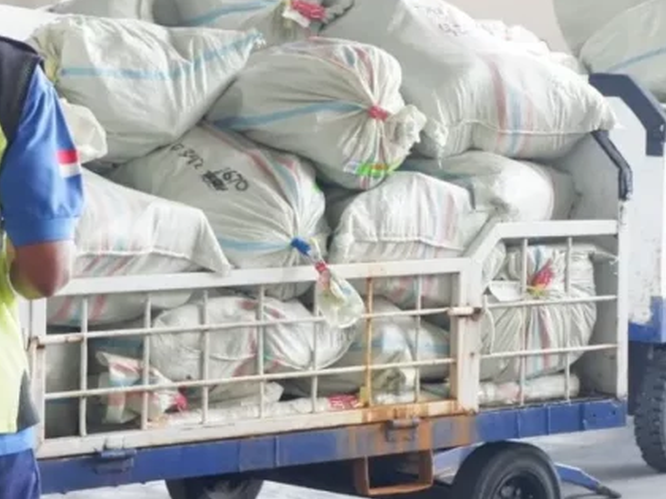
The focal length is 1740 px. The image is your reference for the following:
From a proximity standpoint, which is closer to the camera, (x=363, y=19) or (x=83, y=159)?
(x=83, y=159)

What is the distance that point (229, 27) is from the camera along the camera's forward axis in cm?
434

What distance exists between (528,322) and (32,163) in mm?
2371

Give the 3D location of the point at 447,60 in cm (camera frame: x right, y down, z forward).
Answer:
(29, -47, 437)

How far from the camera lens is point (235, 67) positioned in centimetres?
390

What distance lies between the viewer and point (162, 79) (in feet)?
12.3

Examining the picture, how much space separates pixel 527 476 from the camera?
4345 mm

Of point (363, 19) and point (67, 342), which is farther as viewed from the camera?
point (363, 19)

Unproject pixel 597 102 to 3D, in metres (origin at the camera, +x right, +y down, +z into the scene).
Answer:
(0.69, -0.39, 4.54)

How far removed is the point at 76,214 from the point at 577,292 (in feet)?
7.98

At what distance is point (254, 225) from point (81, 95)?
45cm

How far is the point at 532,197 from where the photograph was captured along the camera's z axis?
4.31 meters

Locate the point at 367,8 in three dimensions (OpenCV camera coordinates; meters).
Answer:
(0.09, -0.62, 4.47)

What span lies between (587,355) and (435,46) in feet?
2.95

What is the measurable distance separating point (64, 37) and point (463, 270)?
3.52 feet

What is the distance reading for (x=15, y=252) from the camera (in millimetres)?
2108

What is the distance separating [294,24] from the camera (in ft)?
14.6

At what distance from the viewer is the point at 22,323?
10.8 ft

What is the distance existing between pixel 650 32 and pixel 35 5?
315 inches

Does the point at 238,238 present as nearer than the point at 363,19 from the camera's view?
Yes

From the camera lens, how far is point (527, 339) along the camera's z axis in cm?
429
